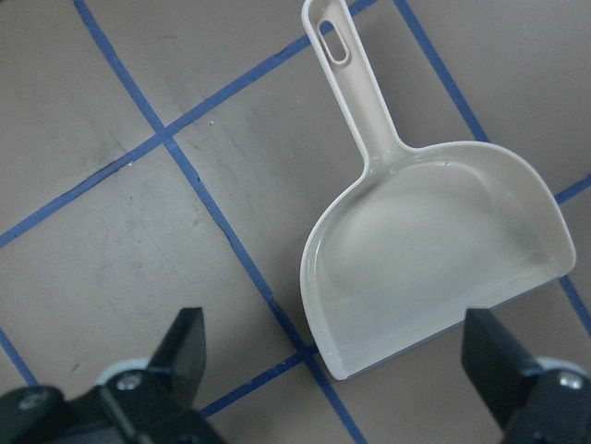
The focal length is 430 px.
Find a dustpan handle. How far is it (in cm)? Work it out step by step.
Pixel: (342, 55)
Edge pixels: (332, 89), (372, 72)
Size in the image = √((372 - 332)² + (89 - 72)²) = 43 px
Real size ≈ 3.6 cm
Distance from the camera = focal length × real size / size in the image = 430 × 3.6 / 43 = 36.0 cm
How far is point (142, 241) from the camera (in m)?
0.396
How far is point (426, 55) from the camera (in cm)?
38.6
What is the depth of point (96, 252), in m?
0.397
